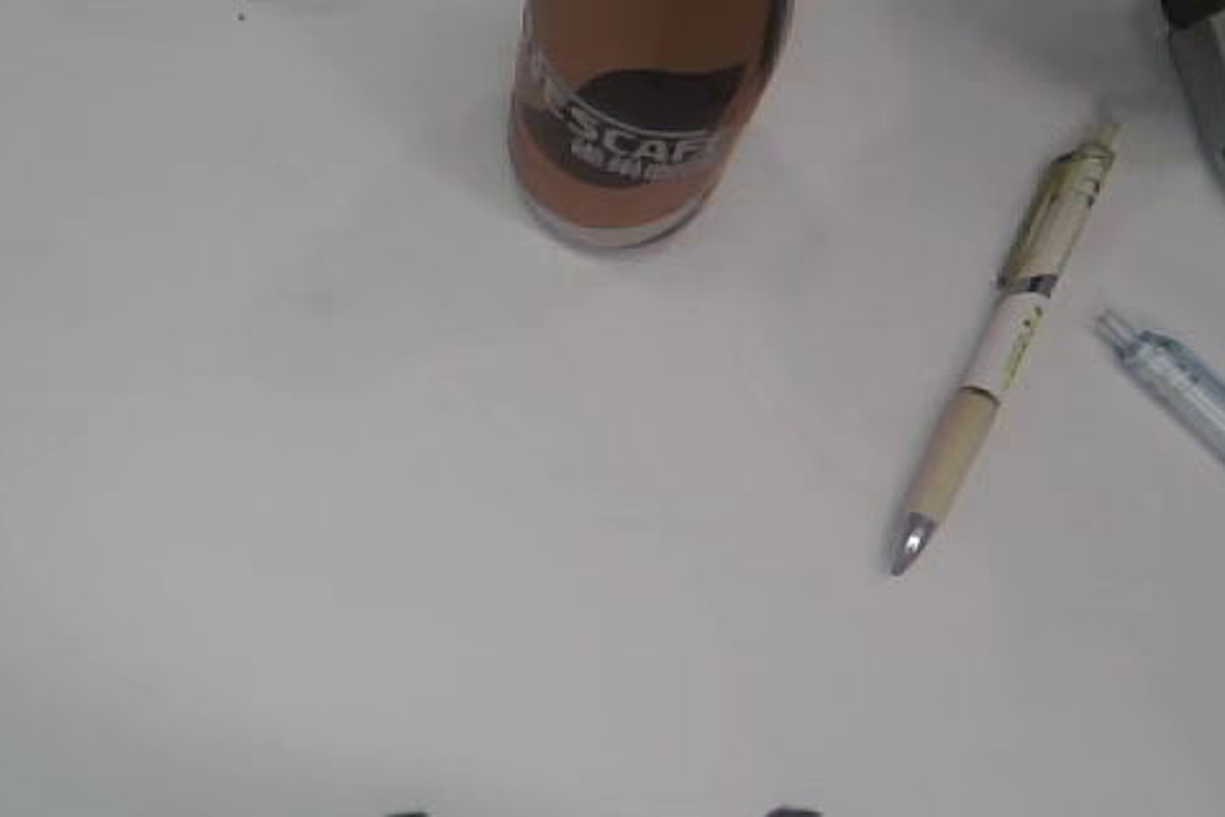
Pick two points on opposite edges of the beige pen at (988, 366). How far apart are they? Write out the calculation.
Real span ≈ 14.3 cm
Opposite edges: (895, 574), (1095, 131)
Span in pixels = √((1095 − 895)² + (574 − 131)²) = 486 px
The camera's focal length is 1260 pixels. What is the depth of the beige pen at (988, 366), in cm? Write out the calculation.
Distance = focal length × real span ÷ span in pixels = 1260 × 14.3 ÷ 486 = 37.1 cm
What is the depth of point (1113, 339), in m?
0.36
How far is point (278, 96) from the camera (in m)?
0.34
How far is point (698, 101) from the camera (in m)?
0.27
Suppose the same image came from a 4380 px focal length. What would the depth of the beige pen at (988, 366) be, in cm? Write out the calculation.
Distance = focal length × real span ÷ span in pixels = 4380 × 14.3 ÷ 486 = 128.9 cm
